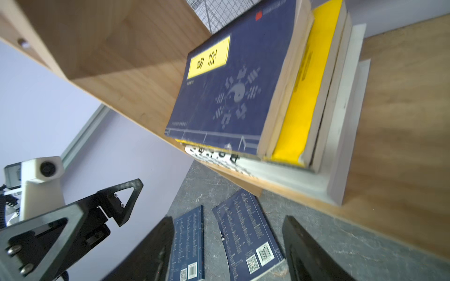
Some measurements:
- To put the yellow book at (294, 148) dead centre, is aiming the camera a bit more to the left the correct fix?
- No.
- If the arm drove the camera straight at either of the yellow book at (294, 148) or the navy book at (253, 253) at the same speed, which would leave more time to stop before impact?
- The navy book.
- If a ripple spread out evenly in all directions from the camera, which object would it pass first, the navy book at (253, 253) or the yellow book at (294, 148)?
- The yellow book.
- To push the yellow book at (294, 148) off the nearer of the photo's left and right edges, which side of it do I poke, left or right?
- Left.
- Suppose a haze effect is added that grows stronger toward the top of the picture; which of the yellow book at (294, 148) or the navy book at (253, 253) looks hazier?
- The yellow book.
